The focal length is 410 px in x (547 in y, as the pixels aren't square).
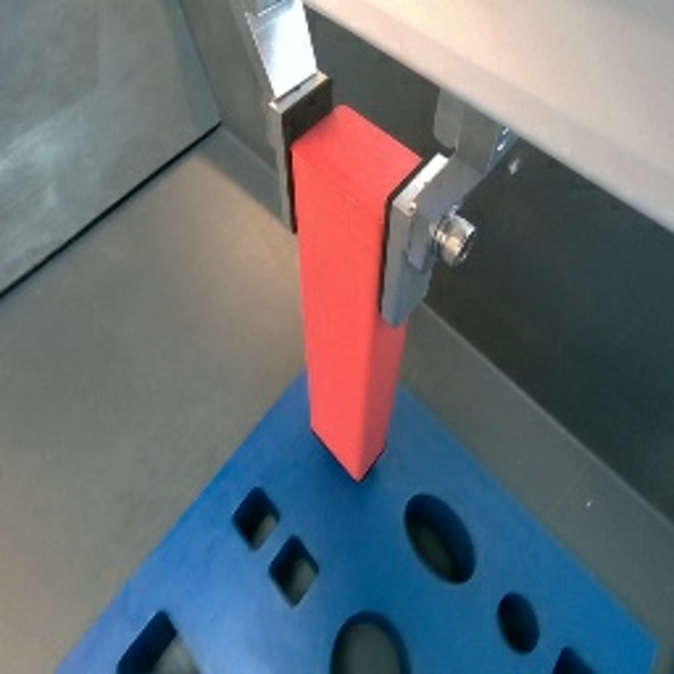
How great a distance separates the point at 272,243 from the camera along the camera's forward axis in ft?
1.325

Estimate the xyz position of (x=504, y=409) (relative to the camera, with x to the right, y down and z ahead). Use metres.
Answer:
(0.140, 0.044, 0.327)

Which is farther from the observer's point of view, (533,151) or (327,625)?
(533,151)

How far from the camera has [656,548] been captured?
281 mm

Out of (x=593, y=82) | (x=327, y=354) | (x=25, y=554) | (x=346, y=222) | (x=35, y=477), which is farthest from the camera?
(x=35, y=477)

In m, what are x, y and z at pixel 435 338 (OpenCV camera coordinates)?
(0.092, 0.001, 0.356)

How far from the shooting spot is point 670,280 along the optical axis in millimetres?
234

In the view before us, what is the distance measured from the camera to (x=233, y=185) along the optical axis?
0.439 m

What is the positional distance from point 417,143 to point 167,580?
11.17 inches

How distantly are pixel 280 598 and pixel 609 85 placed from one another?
0.226 meters

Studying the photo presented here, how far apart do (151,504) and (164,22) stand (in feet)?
1.266

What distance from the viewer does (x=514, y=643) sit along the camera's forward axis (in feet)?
0.794

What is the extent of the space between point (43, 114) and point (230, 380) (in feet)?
0.911

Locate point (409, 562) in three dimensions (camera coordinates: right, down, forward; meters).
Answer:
(0.046, 0.097, 0.234)

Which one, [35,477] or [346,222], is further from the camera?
[35,477]

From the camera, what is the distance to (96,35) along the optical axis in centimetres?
41.7

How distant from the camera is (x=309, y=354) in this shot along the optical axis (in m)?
0.193

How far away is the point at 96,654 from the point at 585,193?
0.342 meters

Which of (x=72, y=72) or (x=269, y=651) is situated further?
(x=72, y=72)

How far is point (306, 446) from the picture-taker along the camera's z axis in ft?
0.868

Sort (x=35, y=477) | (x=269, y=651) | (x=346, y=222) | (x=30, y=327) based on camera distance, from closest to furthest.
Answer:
1. (x=346, y=222)
2. (x=269, y=651)
3. (x=35, y=477)
4. (x=30, y=327)

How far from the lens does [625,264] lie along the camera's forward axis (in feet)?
0.811

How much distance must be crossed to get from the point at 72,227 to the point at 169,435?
209mm
